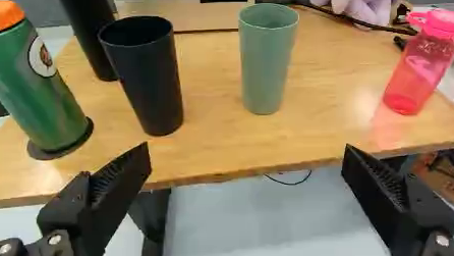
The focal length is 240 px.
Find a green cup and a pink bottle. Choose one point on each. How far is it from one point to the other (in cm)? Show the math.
Green cup: at (264, 92), depth ≈ 38.8 cm
Pink bottle: at (429, 53), depth ≈ 36.1 cm
Difference across the image ≈ 25.2 cm
Depth difference = 38.8 - 36.1 = 2.7 cm
Distance = sqrt(difference across the image^2 + depth difference^2) = sqrt(25.2^2 + 2.7^2) = 25.3 cm
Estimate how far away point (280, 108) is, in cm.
43.9
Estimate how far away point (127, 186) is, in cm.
14.7
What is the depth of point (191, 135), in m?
0.389
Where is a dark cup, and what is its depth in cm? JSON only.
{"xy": [147, 66], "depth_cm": 29.4}
